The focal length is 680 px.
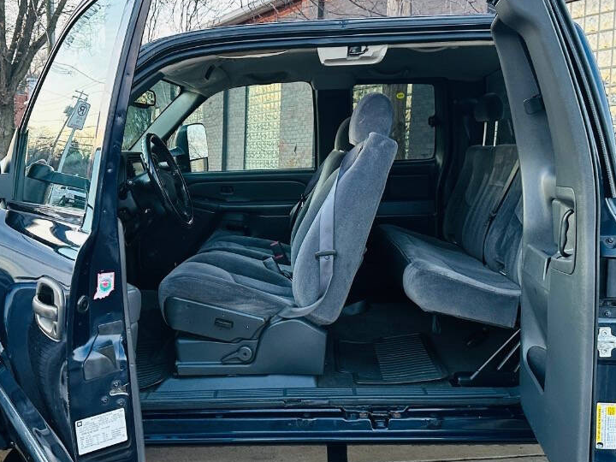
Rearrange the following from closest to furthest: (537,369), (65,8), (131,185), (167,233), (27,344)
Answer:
(27,344) → (537,369) → (131,185) → (167,233) → (65,8)

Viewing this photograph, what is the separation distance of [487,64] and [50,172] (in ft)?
8.05

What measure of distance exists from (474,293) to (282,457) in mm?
1220

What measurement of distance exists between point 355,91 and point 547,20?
228 cm

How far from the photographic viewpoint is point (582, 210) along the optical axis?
6.51 ft

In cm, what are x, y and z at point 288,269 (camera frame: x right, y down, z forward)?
(-10, 20, 351)

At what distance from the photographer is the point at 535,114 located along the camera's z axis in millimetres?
2475

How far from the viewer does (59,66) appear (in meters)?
2.46

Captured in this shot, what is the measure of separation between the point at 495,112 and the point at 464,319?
4.60ft

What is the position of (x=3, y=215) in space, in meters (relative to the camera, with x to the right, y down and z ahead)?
(-1.03, -0.05, 2.24)

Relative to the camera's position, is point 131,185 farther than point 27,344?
Yes

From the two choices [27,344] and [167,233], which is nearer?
[27,344]

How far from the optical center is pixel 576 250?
79.6 inches

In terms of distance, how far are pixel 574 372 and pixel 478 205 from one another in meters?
1.79

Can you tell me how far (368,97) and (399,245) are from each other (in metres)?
0.85

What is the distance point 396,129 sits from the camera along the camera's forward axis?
14.2 feet

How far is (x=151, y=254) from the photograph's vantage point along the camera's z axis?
13.2 ft

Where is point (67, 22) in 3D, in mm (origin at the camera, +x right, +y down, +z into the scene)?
(-926, -802, 2556)

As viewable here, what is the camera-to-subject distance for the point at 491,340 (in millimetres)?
3179

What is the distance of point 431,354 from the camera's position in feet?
10.3

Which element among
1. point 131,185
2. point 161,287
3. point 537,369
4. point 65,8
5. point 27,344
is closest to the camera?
point 27,344

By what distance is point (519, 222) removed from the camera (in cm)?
305
